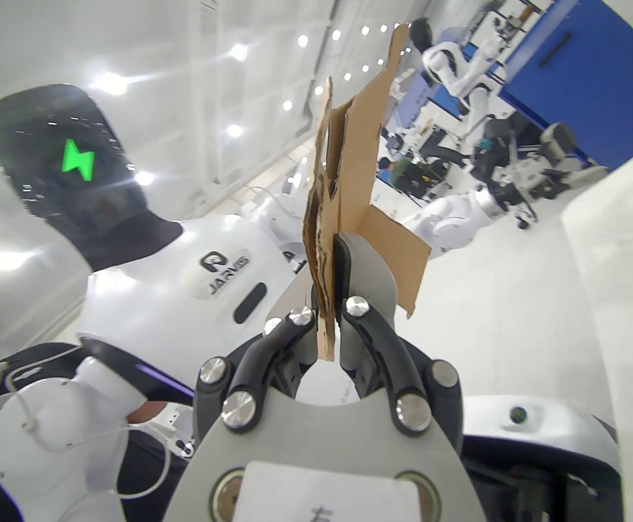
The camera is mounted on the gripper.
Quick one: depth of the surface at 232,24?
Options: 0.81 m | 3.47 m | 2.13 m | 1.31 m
3.47 m
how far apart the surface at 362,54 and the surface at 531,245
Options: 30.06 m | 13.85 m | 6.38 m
6.38 m
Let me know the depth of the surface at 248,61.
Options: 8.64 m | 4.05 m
4.05 m
